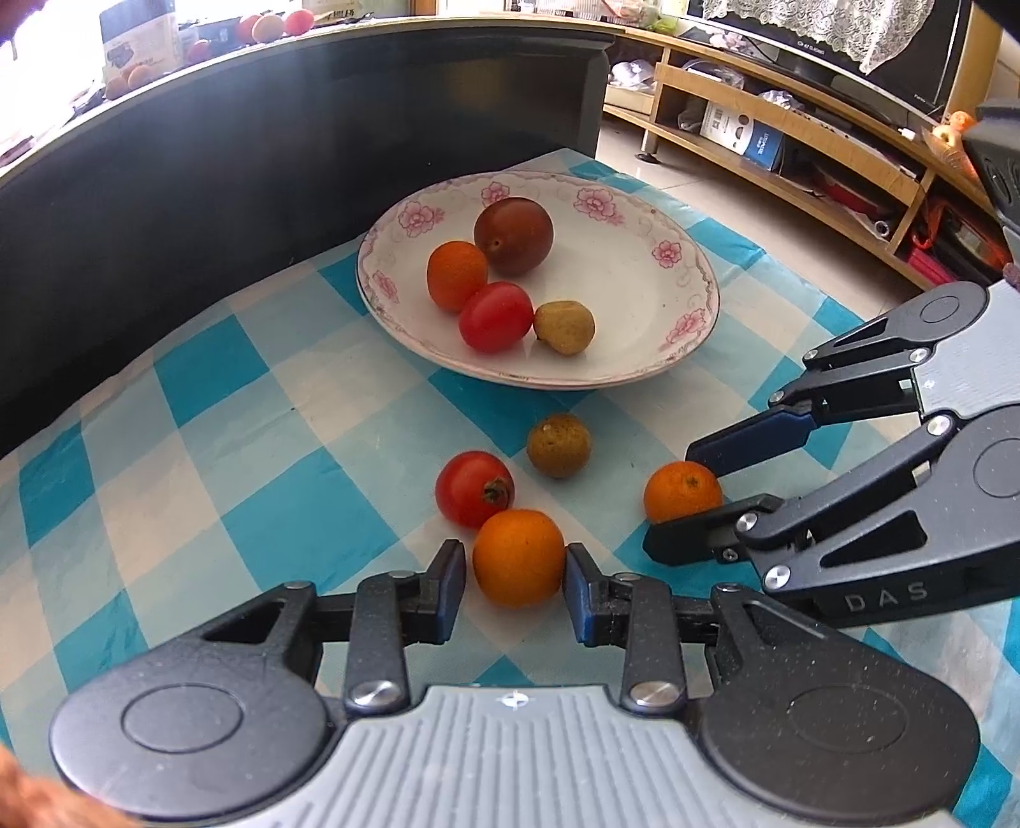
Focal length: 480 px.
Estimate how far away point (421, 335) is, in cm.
20.4
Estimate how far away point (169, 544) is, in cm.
15.5
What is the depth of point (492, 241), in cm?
22.7
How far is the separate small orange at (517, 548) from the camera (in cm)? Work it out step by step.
True size ≈ 3.1 cm
Edge pixels: (515, 609), (520, 508)
Size in pixels = √((520 - 515)² + (609 - 508)²) = 101 px
Depth = focal length × true size / size in pixels = 480 × 3.1 / 101 = 14.7 cm
